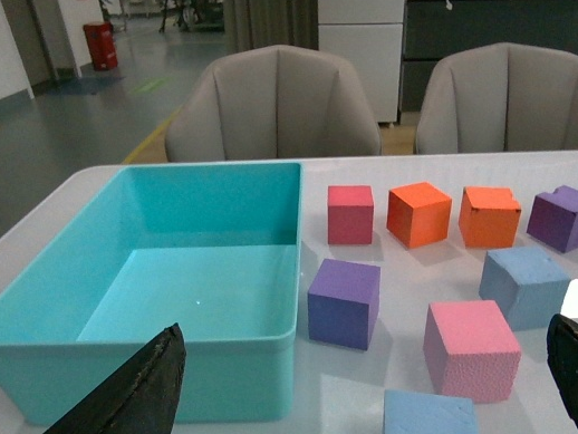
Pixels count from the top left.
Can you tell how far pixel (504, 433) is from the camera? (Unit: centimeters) 33.9cm
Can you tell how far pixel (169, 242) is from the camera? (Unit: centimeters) 61.3cm
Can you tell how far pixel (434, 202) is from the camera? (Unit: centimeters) 55.0cm
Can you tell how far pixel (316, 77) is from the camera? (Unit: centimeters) 98.8cm
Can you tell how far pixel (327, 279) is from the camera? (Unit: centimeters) 42.3cm
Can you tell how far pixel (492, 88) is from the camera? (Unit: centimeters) 98.4cm
